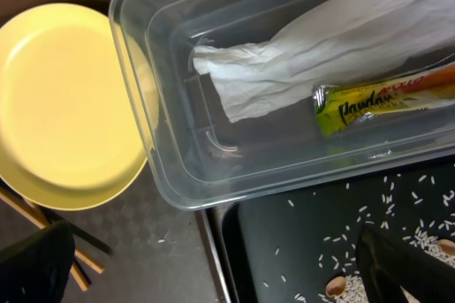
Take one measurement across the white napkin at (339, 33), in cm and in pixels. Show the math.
Real size ≈ 6.5 cm
Endpoints: (327, 1), (357, 82)
Size in pixels = √((357 - 327)² + (82 - 1)²) = 86 px
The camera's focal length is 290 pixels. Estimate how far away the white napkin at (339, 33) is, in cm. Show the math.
Depth = focal length × real size / size in pixels = 290 × 6.5 / 86 = 21.9 cm
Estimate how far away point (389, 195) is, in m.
0.240
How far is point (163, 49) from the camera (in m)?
0.247
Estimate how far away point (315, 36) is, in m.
0.216
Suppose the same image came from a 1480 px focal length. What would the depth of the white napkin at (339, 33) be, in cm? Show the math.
Depth = focal length × real size / size in pixels = 1480 × 6.5 / 86 = 111.9 cm
